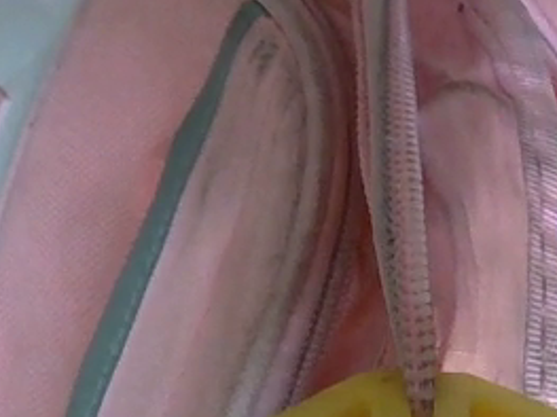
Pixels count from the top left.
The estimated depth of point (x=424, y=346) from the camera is 9.1cm.
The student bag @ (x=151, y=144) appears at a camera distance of 29.2cm.
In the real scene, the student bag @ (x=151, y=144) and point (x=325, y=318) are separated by 8.5cm, point to point.
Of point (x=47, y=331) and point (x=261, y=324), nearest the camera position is point (x=261, y=324).
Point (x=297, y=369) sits 25.7cm from the camera.
